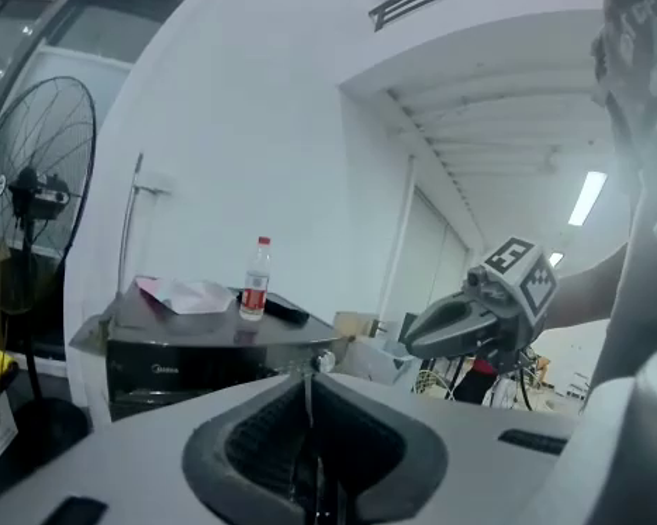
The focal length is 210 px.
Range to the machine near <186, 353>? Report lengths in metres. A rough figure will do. 0.30 m.
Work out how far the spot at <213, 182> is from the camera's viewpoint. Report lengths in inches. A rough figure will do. 36 in.
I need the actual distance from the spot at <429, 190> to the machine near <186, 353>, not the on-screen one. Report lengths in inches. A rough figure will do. 111 in.
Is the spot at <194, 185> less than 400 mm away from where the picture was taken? No.
